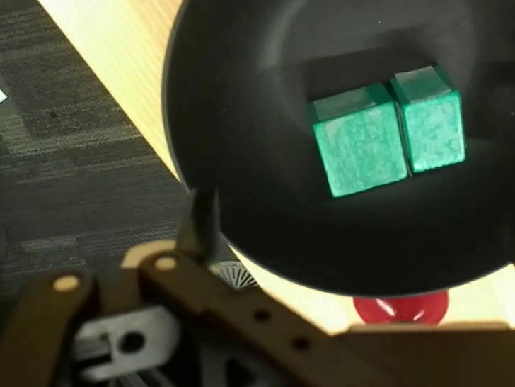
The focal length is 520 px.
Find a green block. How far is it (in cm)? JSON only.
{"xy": [354, 116], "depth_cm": 23.3}
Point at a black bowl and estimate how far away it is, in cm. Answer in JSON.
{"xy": [323, 10], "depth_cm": 24.0}
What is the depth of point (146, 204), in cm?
133.2
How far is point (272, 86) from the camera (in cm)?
25.3
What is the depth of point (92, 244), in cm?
140.9
